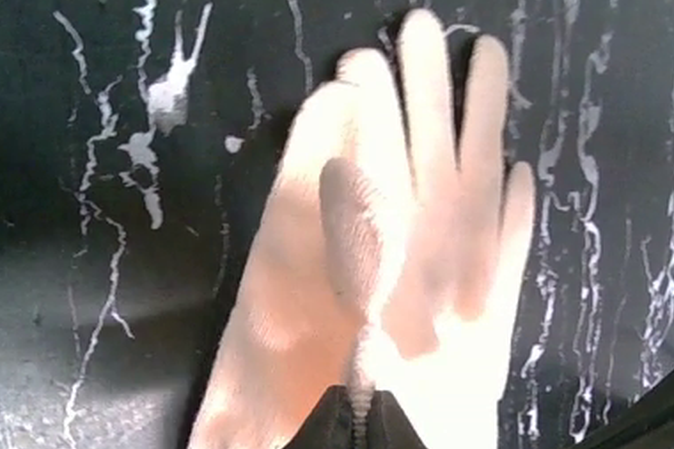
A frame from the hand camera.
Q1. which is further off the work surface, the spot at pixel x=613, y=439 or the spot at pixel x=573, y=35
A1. It's the spot at pixel x=613, y=439.

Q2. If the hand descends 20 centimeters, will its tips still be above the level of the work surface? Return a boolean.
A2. false

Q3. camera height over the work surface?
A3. The camera is at 17.9 centimeters.

